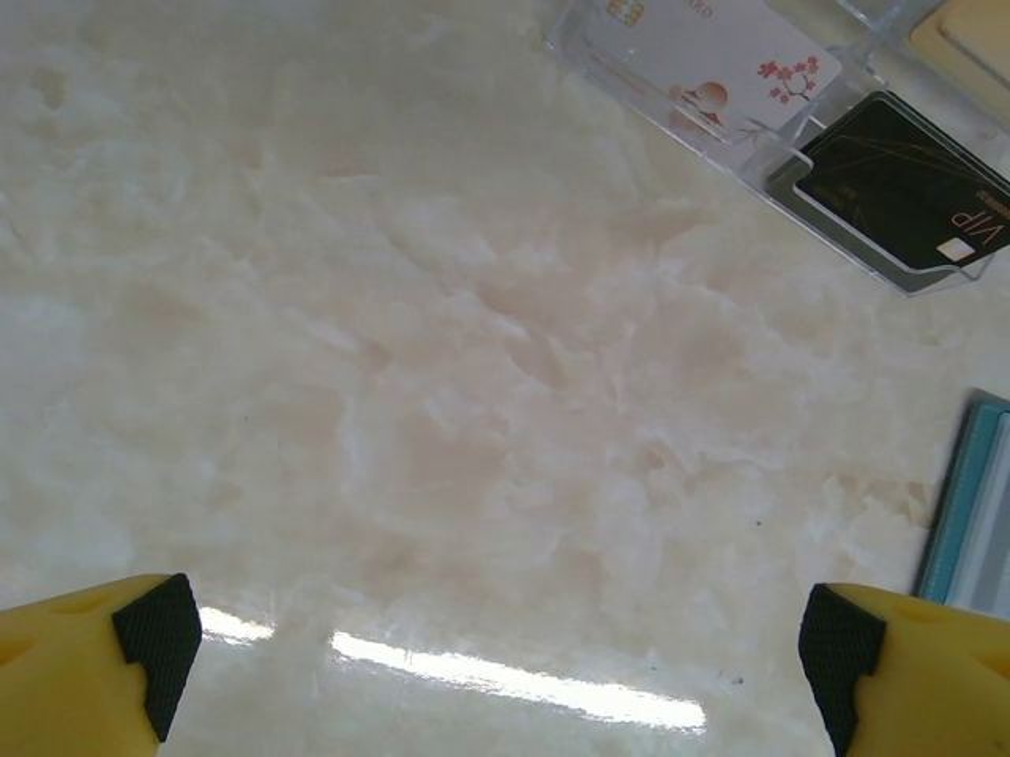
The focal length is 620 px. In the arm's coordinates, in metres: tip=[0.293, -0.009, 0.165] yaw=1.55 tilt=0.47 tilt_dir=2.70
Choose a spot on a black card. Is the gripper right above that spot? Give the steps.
Black card: pixel (901, 183)
Going straight down, the gripper lands at: (417, 459)
Error right in the image ≈ 0.182 m
Error up in the image ≈ 0.109 m
Image right, in the arm's axes = (cos(yaw), sin(yaw)) = (cos(1.55), sin(1.55)) = (0.021, 1.000)
Image up, in the arm's axes = (-sin(yaw), cos(yaw)) = (-1.000, 0.021)
Move = error right · image right + error up · image up = 0.182 · (0.021, 1.000) + 0.109 · (-1.000, 0.021) = (-0.105, 0.184) m
Goal = tip + move = (0.293, -0.009) + (-0.105, 0.184) = (0.188, 0.175) m
Distance to move = √((-0.105)² + 0.184²) = 0.212 m
Lined up (within 0.02 m)? 0.212 ≥ 0.02, so no
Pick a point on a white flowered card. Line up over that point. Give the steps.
White flowered card: pixel (710, 63)
Going straight down, the gripper lands at: (417, 459)
Error right in the image ≈ 0.104 m
Error up in the image ≈ 0.149 m
Image right, in the arm's axes = (cos(yaw), sin(yaw)) = (cos(1.55), sin(1.55)) = (0.021, 1.000)
Image up, in the arm's axes = (-sin(yaw), cos(yaw)) = (-1.000, 0.021)
Move = error right · image right + error up · image up = 0.104 · (0.021, 1.000) + 0.149 · (-1.000, 0.021) = (-0.147, 0.107) m
Goal = tip + move = (0.293, -0.009) + (-0.147, 0.107) = (0.146, 0.098) m
Distance to move = √((-0.147)² + 0.107²) = 0.182 m
Lined up already (within 0.02 m)? 0.182 ≥ 0.02, so no
